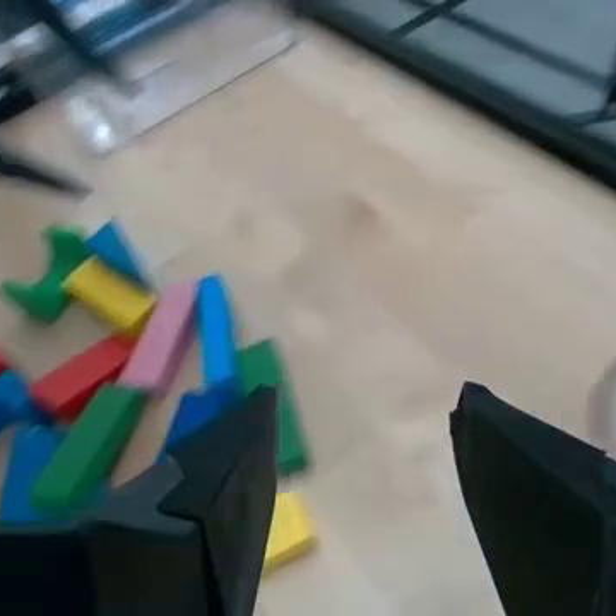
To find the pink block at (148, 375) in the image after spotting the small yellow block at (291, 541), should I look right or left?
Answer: left
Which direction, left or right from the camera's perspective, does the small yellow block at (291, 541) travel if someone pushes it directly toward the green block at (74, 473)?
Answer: left
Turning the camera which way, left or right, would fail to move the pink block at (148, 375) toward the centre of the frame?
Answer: right
